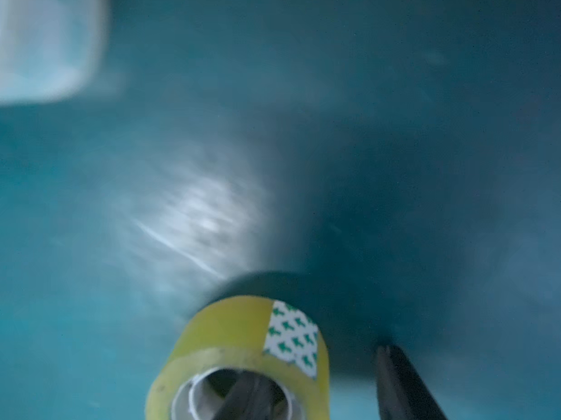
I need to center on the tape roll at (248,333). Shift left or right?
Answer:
left
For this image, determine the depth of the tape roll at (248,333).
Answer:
7.8 cm
